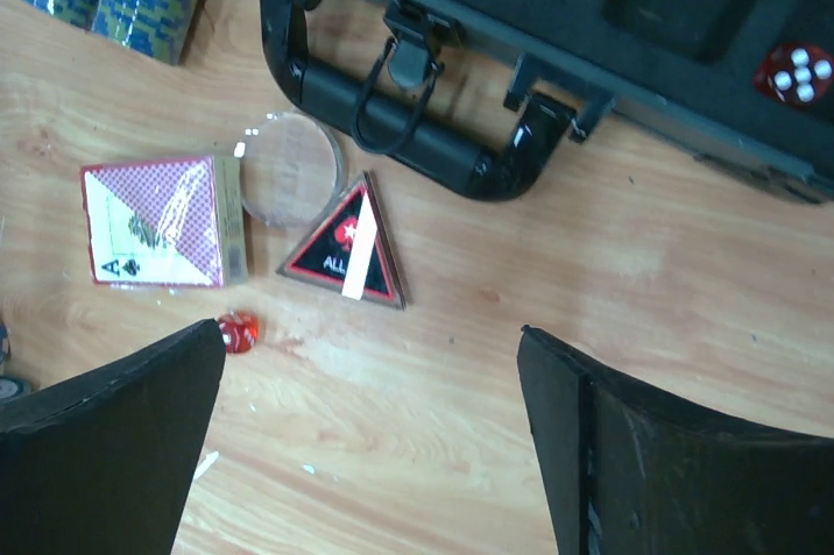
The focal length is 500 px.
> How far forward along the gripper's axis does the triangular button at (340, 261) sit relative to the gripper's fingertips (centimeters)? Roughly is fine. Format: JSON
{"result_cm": 8}
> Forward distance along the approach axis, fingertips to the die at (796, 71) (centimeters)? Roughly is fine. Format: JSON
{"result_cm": 7}
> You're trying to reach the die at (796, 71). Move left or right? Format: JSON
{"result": "right"}
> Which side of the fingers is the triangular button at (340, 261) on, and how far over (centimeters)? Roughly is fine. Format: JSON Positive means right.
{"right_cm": -2}
